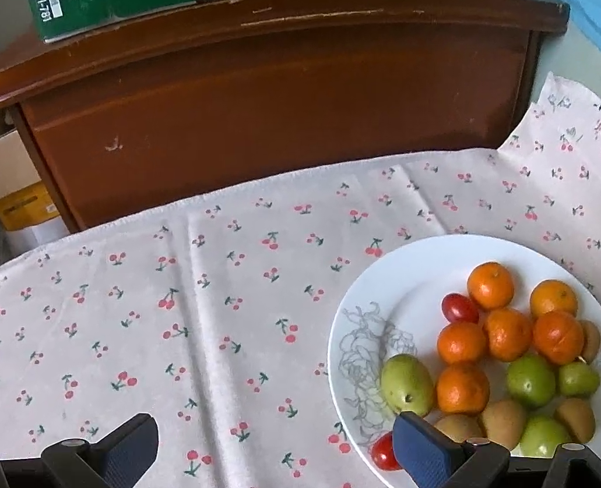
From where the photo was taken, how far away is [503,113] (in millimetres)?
383

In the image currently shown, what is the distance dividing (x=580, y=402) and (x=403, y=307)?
0.127 metres

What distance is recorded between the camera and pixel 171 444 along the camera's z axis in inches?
8.63

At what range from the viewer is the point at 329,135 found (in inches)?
14.34

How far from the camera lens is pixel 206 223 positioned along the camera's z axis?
1.120 feet

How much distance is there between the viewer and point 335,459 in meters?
0.212

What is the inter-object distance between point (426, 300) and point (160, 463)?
0.194m

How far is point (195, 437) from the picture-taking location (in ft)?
0.731

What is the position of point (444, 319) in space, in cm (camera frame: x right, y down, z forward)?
(9.3, 4.7, 26.6)

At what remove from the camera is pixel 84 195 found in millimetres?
336

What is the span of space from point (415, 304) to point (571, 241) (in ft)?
0.549

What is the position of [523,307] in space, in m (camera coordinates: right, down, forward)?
(0.153, 0.038, 0.268)

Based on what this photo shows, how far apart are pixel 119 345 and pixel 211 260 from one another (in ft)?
0.297

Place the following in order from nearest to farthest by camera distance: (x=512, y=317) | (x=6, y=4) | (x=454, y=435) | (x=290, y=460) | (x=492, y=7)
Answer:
(x=454, y=435) → (x=290, y=460) → (x=512, y=317) → (x=492, y=7) → (x=6, y=4)

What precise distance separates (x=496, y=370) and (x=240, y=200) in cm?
23.3

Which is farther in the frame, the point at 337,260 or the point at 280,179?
the point at 280,179

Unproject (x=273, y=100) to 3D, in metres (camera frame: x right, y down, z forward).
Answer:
(-0.020, -0.112, 0.326)

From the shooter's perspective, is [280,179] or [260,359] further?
[280,179]

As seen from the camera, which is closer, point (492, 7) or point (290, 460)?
point (290, 460)

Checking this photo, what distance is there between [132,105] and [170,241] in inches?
4.37

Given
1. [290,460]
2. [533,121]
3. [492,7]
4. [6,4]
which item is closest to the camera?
[290,460]

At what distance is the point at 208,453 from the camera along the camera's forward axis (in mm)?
215

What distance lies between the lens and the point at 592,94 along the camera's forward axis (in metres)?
0.295
